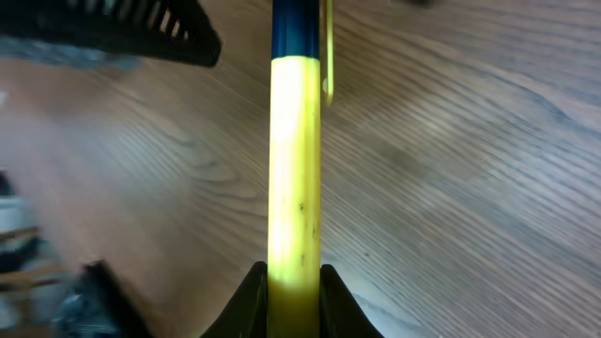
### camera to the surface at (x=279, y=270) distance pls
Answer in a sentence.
In camera coordinates, the surface at (x=279, y=270) has a depth of 0.077 metres.

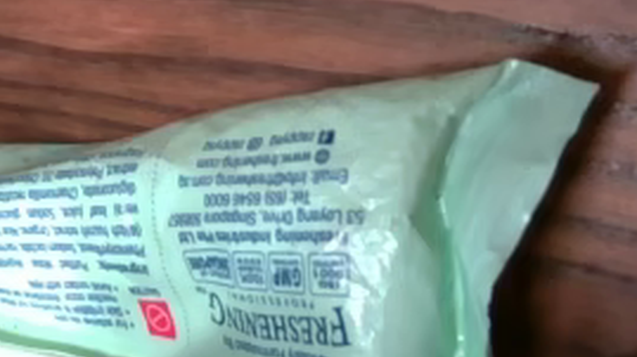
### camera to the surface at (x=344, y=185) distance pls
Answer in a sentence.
In camera coordinates, the surface at (x=344, y=185) has a depth of 0.076 metres.

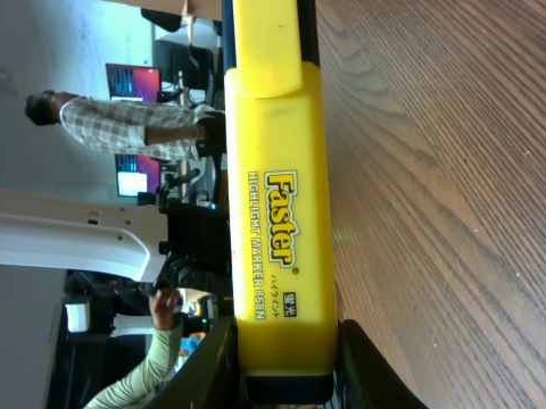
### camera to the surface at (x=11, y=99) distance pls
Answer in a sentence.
In camera coordinates, the surface at (x=11, y=99) has a depth of 3.490 metres.

